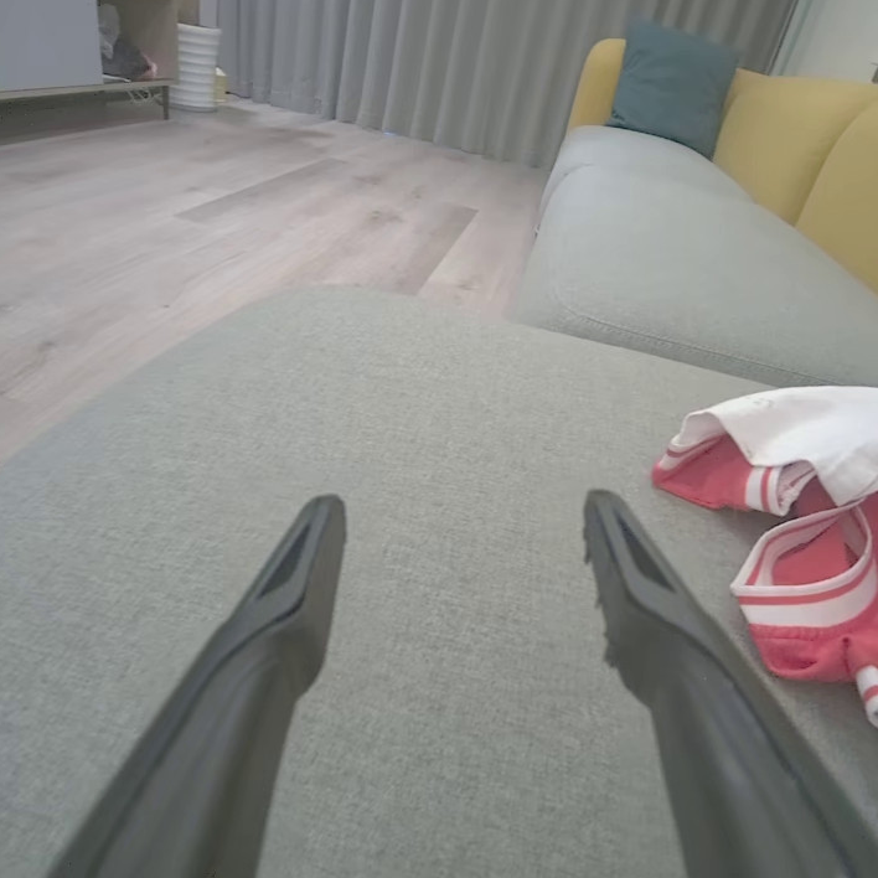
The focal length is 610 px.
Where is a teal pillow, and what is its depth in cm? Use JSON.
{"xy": [678, 68], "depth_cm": 234.1}
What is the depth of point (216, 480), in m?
0.28
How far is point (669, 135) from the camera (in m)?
2.41
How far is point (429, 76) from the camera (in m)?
3.32
